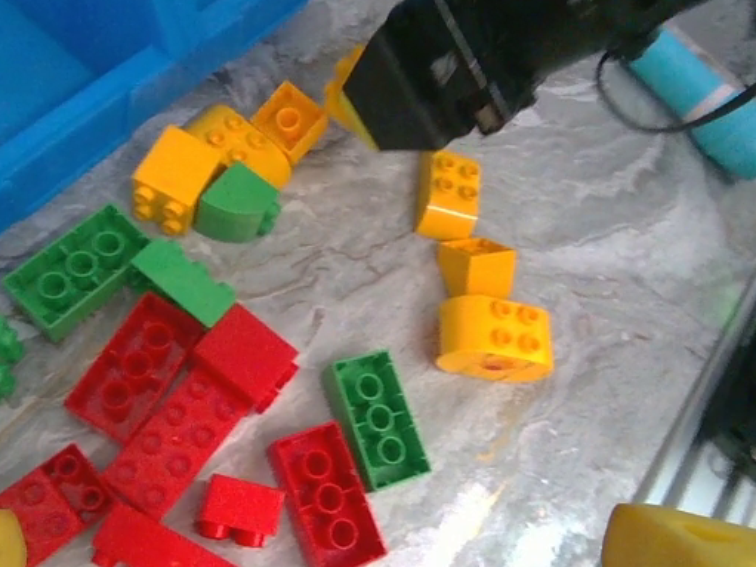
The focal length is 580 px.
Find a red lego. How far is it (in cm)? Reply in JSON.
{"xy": [240, 510], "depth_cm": 23.9}
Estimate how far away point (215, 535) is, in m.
0.237
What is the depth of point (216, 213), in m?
0.289
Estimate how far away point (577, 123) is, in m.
0.430
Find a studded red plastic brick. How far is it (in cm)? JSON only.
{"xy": [162, 557], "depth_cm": 22.5}
